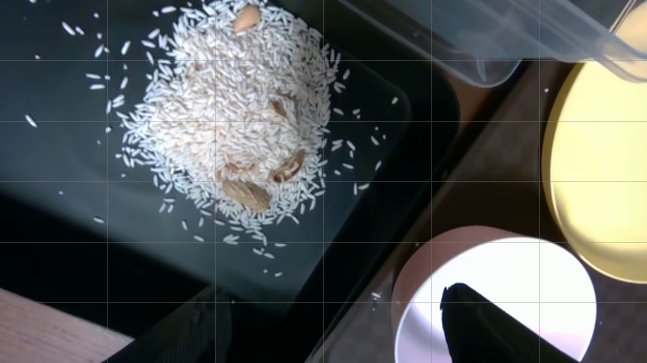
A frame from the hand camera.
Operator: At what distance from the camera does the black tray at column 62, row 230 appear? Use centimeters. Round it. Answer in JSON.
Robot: {"answer_cm": 20}
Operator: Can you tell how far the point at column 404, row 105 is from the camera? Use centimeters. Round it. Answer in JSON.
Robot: {"answer_cm": 21}
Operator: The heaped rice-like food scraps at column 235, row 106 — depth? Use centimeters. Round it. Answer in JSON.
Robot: {"answer_cm": 19}
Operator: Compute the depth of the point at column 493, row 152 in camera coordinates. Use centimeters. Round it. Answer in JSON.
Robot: {"answer_cm": 22}
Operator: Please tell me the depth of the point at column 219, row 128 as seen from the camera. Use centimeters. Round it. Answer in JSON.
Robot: {"answer_cm": 19}
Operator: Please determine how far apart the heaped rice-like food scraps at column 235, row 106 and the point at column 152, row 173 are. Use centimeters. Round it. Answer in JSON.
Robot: {"answer_cm": 6}
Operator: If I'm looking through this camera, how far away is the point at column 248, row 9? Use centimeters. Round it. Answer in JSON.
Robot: {"answer_cm": 18}
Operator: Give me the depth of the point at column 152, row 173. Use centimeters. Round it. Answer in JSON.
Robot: {"answer_cm": 20}
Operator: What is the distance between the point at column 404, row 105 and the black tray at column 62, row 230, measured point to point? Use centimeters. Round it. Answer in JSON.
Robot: {"answer_cm": 20}
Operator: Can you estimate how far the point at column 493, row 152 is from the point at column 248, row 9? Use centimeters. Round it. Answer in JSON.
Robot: {"answer_cm": 16}
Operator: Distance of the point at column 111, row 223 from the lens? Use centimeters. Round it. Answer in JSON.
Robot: {"answer_cm": 21}
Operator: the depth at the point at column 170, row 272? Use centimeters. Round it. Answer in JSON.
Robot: {"answer_cm": 22}
